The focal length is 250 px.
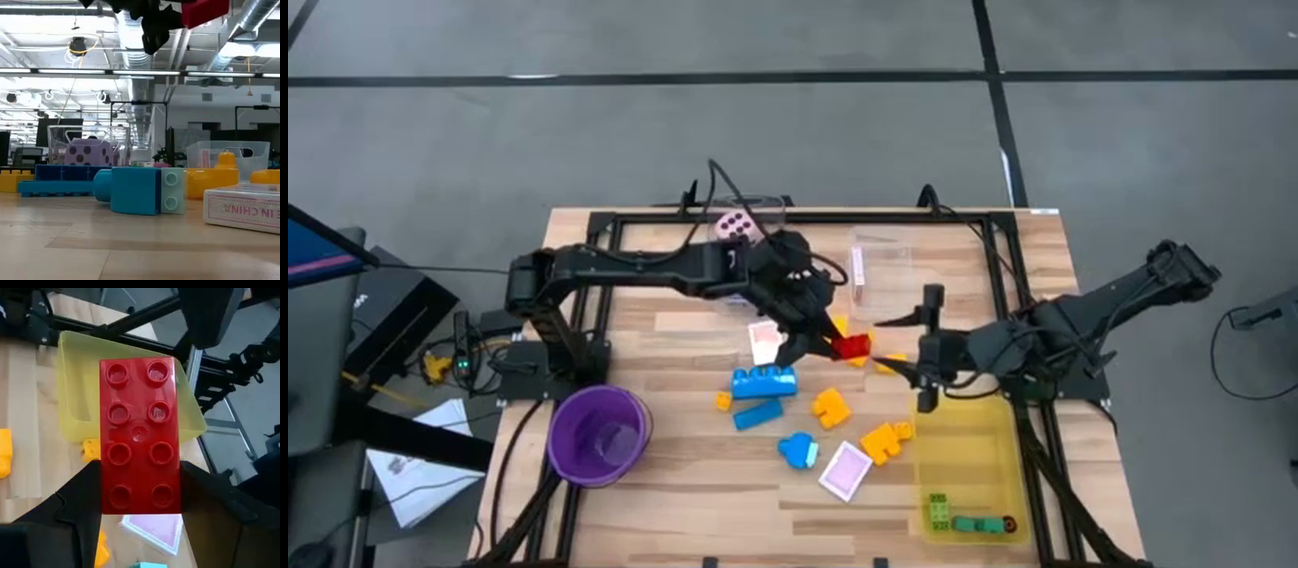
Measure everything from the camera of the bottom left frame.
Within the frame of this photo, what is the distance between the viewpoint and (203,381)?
27.37 inches

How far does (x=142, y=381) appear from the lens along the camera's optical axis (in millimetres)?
104

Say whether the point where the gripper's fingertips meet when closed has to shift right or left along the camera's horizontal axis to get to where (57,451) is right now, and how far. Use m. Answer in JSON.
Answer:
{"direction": "left", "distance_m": 0.124}

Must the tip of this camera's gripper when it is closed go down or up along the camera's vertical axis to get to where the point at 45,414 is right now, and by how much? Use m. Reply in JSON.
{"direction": "up", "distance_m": 0.042}

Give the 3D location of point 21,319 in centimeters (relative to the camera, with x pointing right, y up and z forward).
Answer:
(-20.3, 18.6, 41.4)

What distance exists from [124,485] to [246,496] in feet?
0.14

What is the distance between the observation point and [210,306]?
0.414 ft

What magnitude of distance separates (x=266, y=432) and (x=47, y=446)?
94.71 inches

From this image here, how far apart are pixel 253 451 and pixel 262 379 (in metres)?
1.52

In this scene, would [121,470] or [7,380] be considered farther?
[7,380]

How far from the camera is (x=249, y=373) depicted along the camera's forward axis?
0.73 meters

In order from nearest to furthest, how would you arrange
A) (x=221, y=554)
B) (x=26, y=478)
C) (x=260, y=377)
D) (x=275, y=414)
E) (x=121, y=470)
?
(x=221, y=554), (x=121, y=470), (x=26, y=478), (x=260, y=377), (x=275, y=414)

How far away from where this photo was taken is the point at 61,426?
38.5 cm

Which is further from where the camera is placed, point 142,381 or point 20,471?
point 20,471

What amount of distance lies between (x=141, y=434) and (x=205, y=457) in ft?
1.46

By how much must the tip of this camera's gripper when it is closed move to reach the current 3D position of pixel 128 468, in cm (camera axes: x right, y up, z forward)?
(-0.5, 0.4, -1.1)

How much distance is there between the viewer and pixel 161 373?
10.5 cm

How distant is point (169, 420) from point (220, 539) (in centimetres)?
4.8

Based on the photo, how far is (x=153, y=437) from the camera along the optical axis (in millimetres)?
101

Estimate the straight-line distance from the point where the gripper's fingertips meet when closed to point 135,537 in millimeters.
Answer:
280

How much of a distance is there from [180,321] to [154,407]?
2.89 meters

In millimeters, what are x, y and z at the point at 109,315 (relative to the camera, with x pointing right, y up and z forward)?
(-78, 283, 631)

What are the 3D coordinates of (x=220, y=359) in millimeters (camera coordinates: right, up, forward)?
(229, 195, 745)

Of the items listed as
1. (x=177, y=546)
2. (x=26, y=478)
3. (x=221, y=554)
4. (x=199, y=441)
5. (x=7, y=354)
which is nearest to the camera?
(x=221, y=554)

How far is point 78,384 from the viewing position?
18.05 inches

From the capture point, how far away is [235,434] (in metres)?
2.18

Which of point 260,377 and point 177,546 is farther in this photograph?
point 260,377
